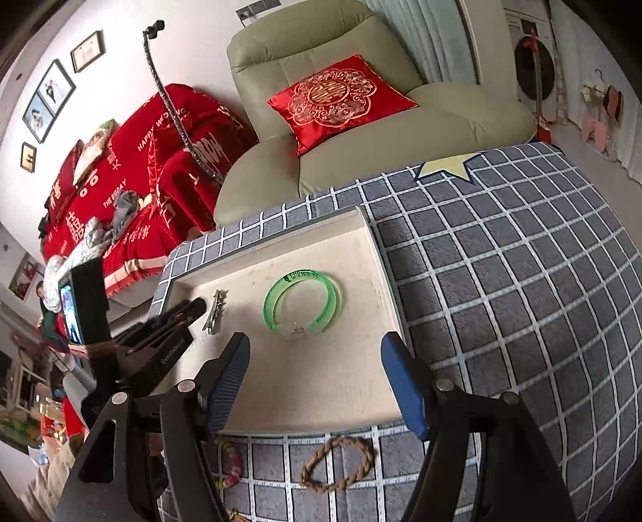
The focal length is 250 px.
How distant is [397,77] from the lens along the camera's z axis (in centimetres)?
74.8

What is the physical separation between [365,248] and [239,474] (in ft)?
0.884

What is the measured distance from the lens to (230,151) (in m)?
1.060

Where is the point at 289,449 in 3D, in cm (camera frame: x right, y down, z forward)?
(-2.1, 15.2, 17.5)

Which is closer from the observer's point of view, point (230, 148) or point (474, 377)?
point (474, 377)

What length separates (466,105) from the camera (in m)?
0.487

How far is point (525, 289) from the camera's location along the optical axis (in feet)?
0.543

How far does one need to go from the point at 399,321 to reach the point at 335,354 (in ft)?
0.220

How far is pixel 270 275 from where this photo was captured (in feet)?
0.967

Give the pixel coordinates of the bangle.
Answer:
(306, 275)

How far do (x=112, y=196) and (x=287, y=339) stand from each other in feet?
5.710

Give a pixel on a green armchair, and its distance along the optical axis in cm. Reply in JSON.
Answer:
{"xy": [361, 160], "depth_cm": 53.9}

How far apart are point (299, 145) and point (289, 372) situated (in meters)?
0.727

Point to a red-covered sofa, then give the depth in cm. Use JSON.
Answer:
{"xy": [133, 172], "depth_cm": 113.7}

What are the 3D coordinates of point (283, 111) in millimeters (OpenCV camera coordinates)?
(-111, -595, 757)

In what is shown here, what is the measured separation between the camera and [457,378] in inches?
6.24

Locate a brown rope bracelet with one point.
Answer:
[337, 463]

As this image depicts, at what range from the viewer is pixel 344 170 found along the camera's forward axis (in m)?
0.544

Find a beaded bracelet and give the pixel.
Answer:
(232, 461)

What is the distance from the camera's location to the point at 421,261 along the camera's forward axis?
0.230m

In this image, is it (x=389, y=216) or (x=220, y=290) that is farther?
(x=220, y=290)

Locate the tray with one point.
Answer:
(381, 273)

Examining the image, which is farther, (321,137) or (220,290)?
(321,137)
